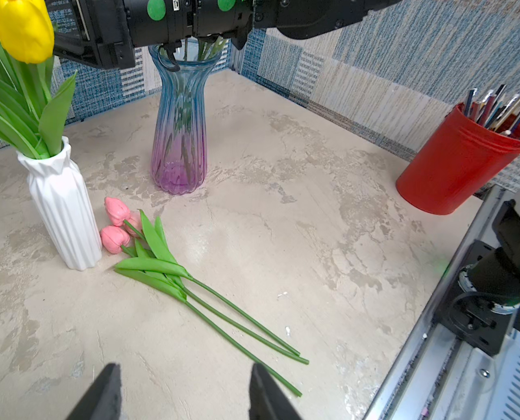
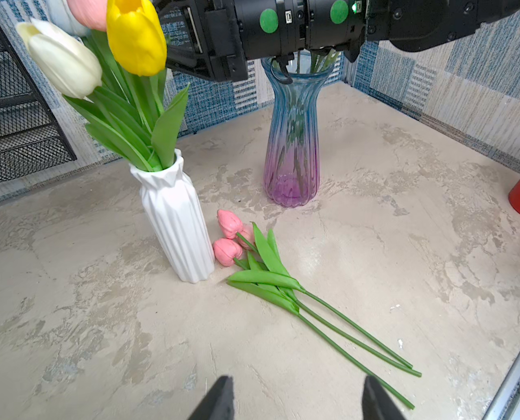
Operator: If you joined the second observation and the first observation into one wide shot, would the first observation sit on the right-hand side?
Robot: Yes
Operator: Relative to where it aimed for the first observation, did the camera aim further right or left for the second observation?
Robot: Left
